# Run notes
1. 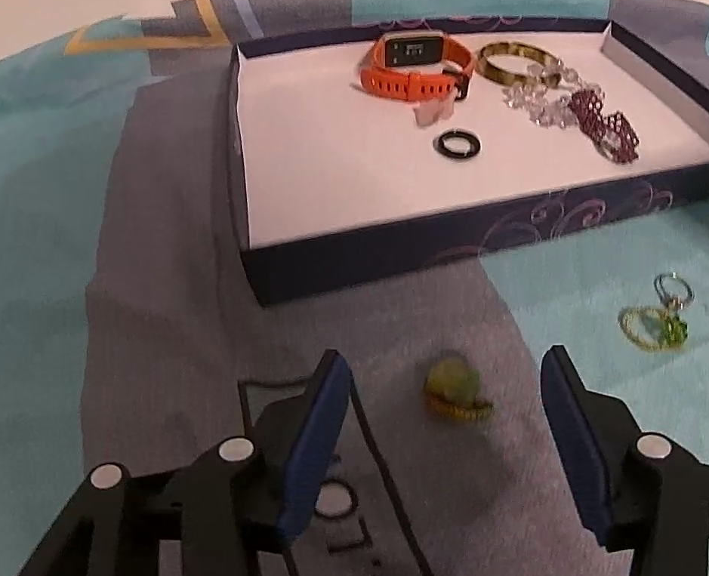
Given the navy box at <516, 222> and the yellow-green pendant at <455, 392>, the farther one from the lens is the navy box.
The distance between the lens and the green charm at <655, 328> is 6 in.
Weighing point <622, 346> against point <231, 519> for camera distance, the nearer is point <231, 519>.
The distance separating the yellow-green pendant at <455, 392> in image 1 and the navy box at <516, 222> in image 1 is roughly 3 in.
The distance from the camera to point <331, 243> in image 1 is 6 in.
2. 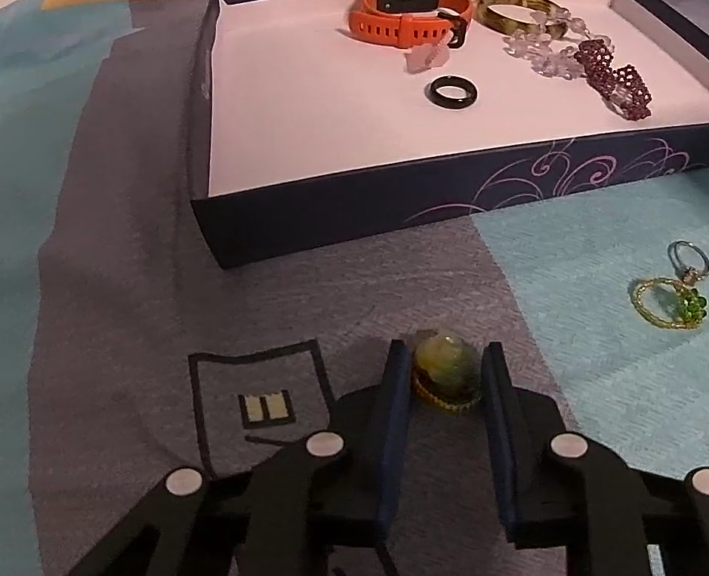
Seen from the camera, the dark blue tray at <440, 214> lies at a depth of 6 in.
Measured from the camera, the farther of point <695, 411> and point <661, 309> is point <661, 309>.
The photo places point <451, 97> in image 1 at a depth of 10 in.
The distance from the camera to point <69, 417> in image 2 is 5 in.
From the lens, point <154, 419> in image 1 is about 6 in away.
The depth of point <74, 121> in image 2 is 8 in.
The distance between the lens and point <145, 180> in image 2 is 7 in.
